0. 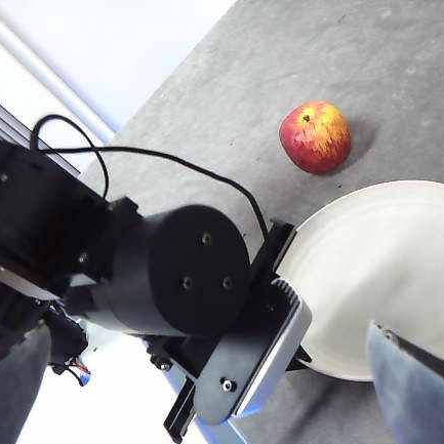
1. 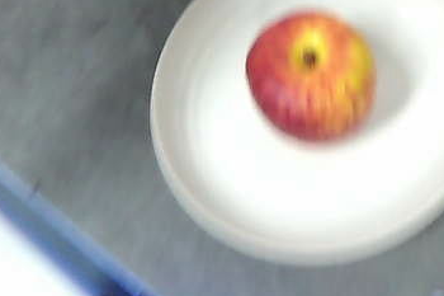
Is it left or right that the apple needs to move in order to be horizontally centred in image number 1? left
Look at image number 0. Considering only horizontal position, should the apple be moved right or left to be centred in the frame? left
